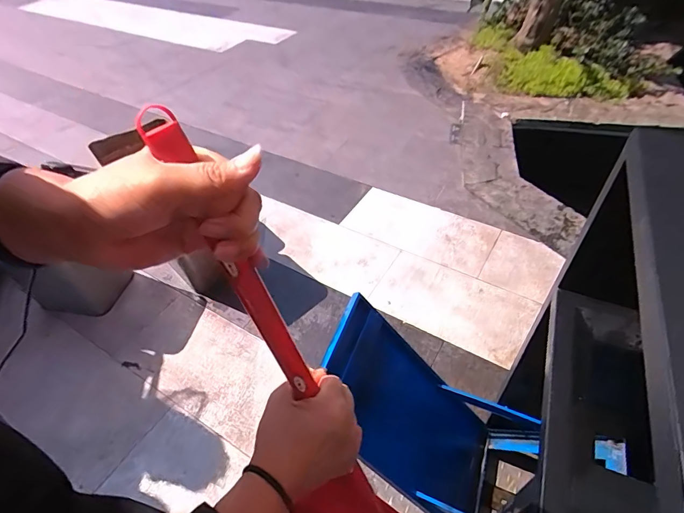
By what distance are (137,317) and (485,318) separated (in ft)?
3.938

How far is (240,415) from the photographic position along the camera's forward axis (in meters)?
1.140

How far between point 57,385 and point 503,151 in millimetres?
2014

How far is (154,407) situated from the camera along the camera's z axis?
115.5 centimetres

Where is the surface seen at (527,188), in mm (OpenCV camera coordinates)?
(829, -303, 1786)

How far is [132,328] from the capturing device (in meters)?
1.376

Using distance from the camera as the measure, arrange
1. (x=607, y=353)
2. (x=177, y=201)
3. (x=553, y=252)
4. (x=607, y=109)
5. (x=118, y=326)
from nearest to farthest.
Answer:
(x=177, y=201)
(x=607, y=353)
(x=118, y=326)
(x=553, y=252)
(x=607, y=109)

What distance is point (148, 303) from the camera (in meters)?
1.434

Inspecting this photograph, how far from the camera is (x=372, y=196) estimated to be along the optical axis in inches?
70.75

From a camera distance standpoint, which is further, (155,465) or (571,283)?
(155,465)

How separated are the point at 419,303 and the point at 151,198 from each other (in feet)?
4.076

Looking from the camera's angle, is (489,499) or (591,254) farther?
(489,499)

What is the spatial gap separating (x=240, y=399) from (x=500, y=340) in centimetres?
83.0

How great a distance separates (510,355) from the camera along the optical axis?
4.070 ft

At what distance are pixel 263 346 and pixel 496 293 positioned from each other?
82.5 cm

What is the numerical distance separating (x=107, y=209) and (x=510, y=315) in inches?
52.66

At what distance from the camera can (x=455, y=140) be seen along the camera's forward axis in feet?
7.040

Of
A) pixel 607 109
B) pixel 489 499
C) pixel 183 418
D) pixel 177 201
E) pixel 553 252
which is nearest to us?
pixel 177 201

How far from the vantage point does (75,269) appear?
1.257 meters

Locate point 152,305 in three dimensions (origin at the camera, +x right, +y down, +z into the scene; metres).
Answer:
(-0.674, 0.175, 1.428)

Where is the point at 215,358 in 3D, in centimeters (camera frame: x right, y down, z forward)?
(-40.4, 32.5, 127.7)

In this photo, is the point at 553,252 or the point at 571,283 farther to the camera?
the point at 553,252

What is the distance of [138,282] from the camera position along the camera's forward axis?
1509 mm
